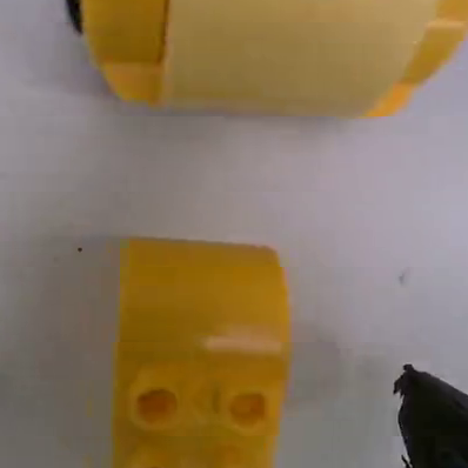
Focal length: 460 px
- my fingertips and the block at [201, 359], less than 1.3 in apart? (Y/N)
- Y.
